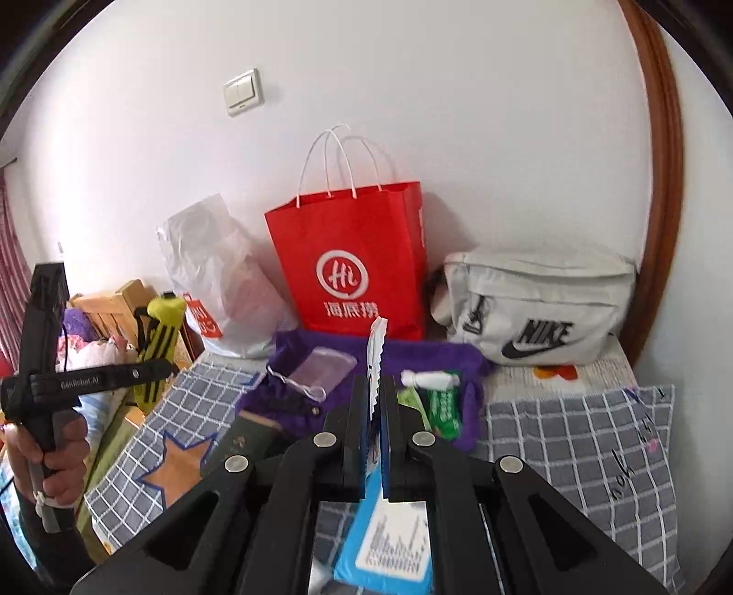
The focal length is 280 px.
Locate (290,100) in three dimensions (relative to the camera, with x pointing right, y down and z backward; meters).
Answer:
(-0.149, -0.386, -0.391)

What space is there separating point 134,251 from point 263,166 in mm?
677

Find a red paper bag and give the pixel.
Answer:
(358, 270)

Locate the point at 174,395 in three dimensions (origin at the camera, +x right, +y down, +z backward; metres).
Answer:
(-0.406, 0.172, -0.457)

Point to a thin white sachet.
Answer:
[378, 348]

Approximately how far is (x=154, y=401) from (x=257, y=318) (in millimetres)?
305

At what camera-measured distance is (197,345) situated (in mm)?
862

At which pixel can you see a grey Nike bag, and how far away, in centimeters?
(541,311), 36.1 centimeters

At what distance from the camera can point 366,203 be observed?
0.36 metres

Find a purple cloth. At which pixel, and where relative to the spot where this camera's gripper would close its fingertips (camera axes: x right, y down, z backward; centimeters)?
(412, 357), offset (6.5, 3.9, -33.0)

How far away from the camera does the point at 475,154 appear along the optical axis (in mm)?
387

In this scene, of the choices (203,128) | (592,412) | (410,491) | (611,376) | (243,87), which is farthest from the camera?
(203,128)

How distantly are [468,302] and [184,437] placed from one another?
1.745ft

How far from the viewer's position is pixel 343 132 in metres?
0.41

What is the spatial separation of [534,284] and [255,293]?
46.1cm

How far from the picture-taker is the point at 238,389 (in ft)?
1.53

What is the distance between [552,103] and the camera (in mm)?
295

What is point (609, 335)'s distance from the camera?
16.62 inches

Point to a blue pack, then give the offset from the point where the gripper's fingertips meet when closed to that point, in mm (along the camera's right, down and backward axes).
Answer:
(390, 545), offset (15, 177, -63)

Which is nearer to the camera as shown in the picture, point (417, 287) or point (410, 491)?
point (410, 491)

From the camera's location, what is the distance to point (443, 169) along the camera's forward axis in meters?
0.42

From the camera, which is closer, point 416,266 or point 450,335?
point 416,266
